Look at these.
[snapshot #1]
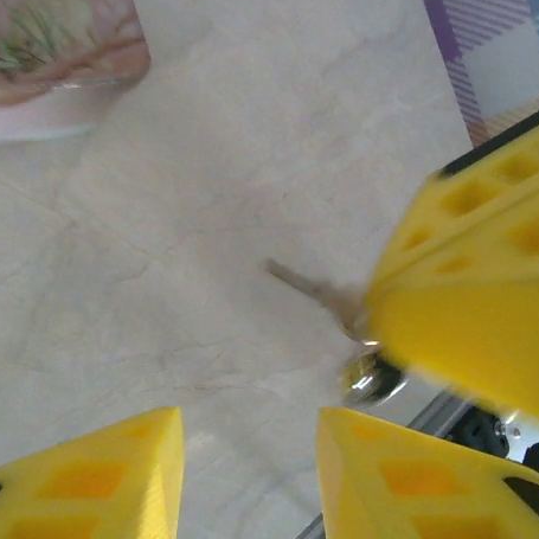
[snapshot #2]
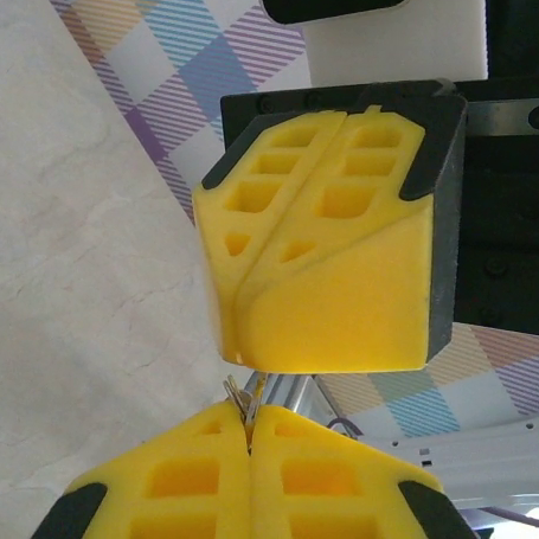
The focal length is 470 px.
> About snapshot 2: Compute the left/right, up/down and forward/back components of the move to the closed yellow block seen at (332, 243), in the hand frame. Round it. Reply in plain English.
Estimate: 1 cm to the right, 4 cm up and 0 cm forward.
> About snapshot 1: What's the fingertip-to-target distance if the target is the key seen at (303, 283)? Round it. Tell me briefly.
About 30 cm from the key seen at (303, 283).
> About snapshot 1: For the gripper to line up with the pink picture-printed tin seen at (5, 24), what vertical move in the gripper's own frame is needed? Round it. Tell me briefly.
Looks like 8 cm up.
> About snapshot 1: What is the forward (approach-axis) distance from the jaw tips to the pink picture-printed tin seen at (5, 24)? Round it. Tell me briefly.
About 16 cm.
